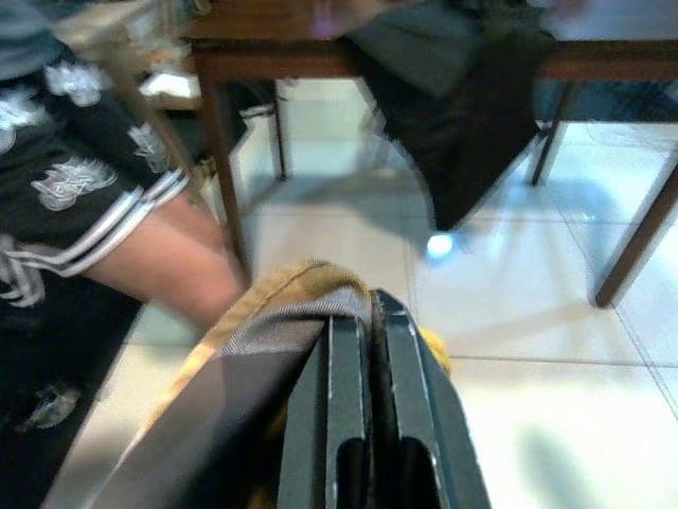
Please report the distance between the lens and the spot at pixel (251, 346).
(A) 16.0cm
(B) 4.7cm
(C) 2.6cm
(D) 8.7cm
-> D
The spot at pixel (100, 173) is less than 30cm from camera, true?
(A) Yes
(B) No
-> B
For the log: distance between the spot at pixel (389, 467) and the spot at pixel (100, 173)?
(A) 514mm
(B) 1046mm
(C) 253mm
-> A
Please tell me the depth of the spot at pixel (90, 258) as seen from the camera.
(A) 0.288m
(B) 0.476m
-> B
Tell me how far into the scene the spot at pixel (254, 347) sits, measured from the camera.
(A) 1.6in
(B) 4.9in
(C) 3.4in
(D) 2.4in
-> C
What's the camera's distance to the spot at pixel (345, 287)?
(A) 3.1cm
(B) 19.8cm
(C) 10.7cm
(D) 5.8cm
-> C
